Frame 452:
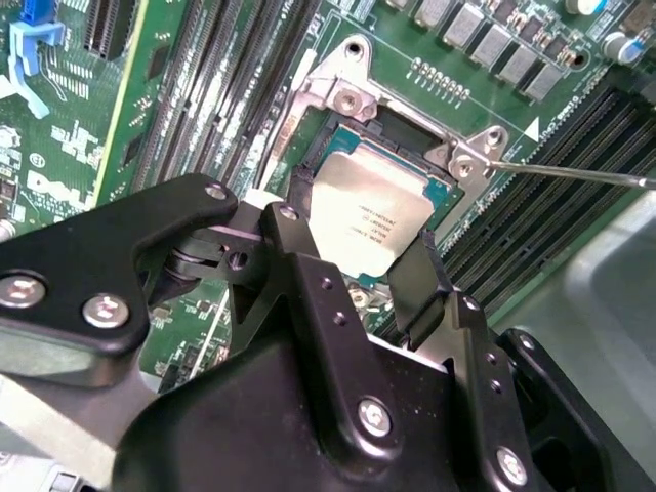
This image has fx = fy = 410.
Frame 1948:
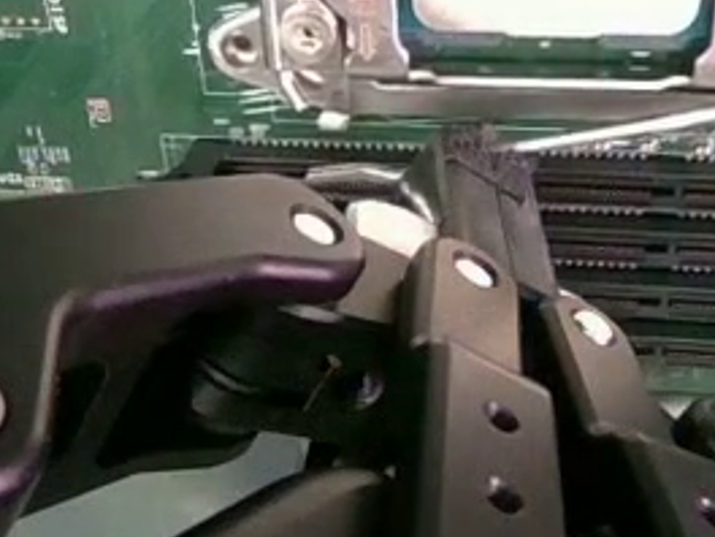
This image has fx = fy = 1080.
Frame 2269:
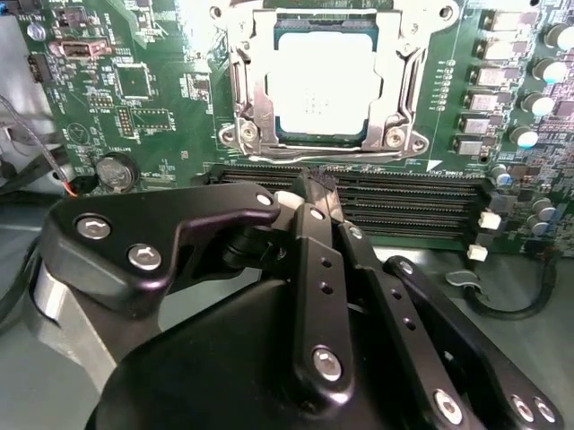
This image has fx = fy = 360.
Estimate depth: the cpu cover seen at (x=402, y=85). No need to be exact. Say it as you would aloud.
Fifteen centimetres.
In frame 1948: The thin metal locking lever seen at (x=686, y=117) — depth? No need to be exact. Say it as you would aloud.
Fifteen centimetres.
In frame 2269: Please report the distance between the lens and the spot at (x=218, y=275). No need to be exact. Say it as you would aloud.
Eleven centimetres.
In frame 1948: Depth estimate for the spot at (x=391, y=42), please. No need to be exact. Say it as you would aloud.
Fifteen centimetres.
